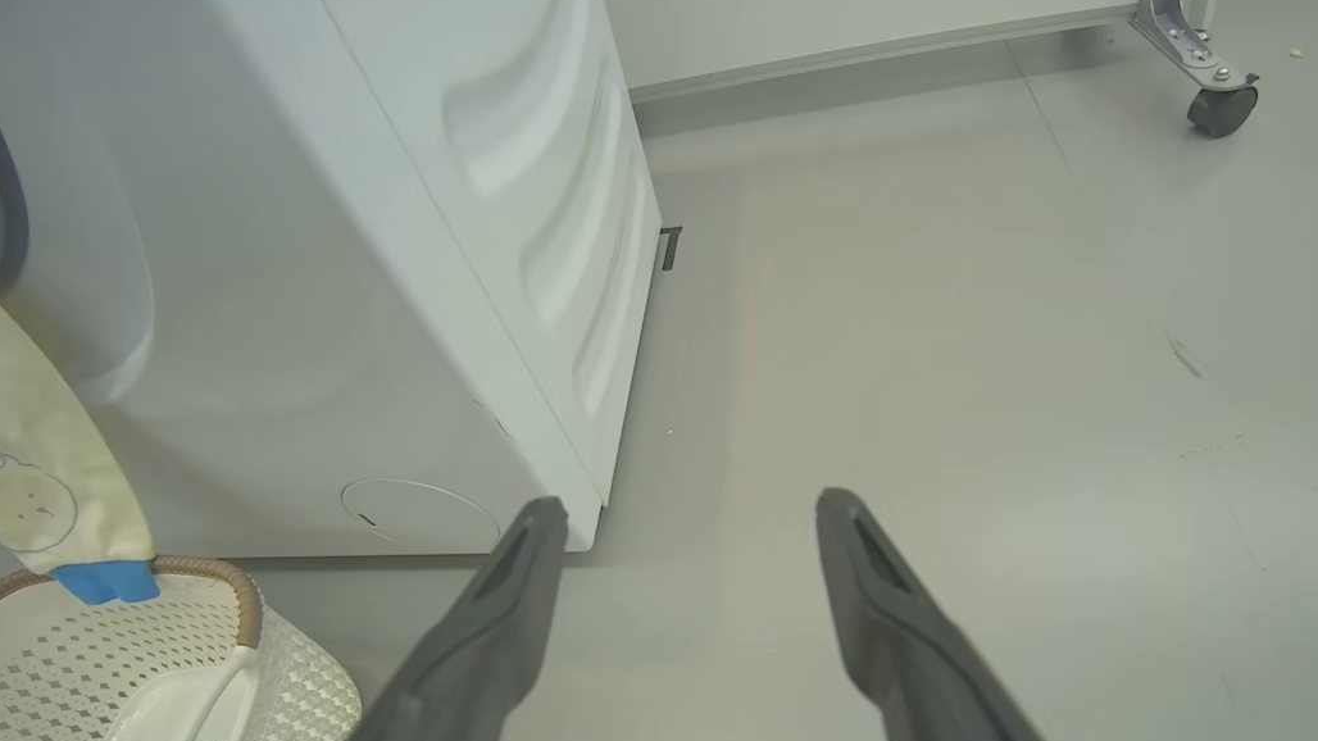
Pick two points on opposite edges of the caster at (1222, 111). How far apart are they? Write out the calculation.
True size ≈ 6.4 cm
Endpoints: (1187, 114), (1251, 110)
Apparent size = √((1251 - 1187)² + (114 - 110)²) = 64 px
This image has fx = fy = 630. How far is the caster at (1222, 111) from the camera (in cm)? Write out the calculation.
Depth = focal length · true size / apparent size = 630 · 6.4 / 64 = 63.0 cm
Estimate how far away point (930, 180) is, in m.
0.712
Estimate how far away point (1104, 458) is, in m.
0.467
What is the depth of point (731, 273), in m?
0.680
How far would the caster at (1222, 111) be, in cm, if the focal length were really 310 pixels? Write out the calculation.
Depth = focal length · true size / apparent size = 310 · 6.4 / 64 = 31.0 cm
